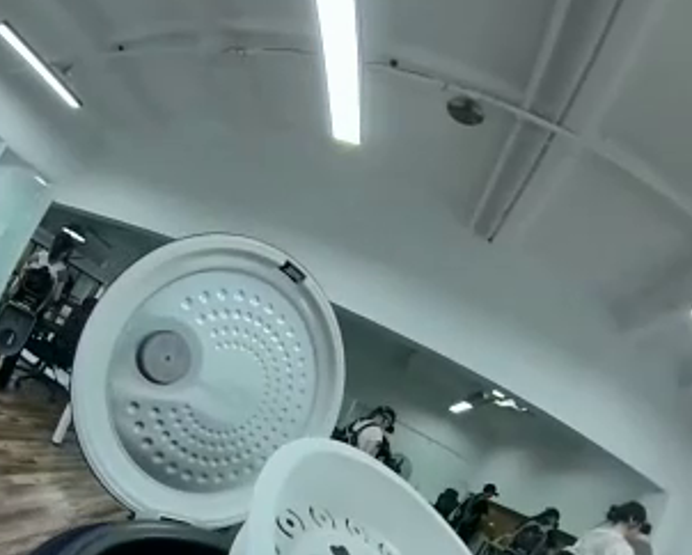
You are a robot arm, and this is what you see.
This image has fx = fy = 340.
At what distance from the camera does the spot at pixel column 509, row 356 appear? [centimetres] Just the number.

289.2

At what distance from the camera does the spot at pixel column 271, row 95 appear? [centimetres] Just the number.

333.5

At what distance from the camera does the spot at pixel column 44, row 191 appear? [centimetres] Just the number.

387.9

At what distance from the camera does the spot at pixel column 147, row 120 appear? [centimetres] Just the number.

423.2

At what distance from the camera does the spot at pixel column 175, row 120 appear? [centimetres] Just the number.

409.1

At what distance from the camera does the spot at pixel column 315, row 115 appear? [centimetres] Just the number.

334.8

